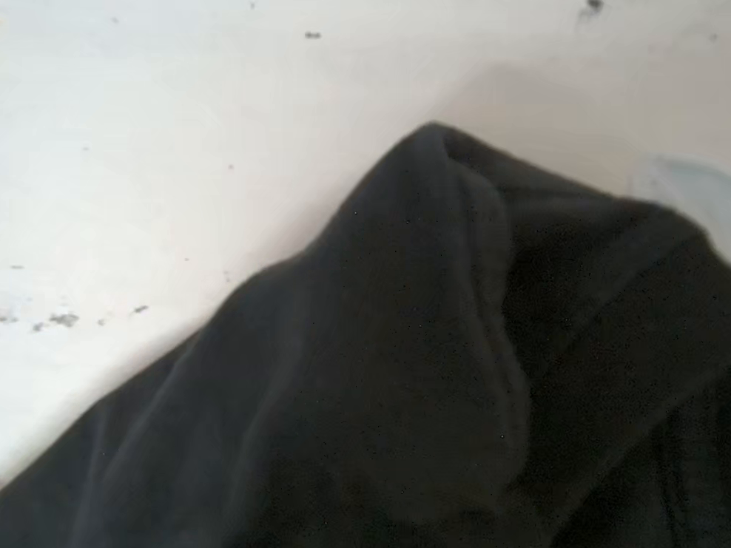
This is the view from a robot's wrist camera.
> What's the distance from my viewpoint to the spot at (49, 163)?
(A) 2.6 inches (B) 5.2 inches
B
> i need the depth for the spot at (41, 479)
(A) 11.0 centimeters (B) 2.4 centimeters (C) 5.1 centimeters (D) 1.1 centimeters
A
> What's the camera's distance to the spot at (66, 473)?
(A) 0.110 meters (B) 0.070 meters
A
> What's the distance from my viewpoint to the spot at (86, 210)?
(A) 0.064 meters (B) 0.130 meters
B
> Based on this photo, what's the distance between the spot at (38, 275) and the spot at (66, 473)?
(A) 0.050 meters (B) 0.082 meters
A
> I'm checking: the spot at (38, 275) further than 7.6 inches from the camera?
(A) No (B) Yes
A
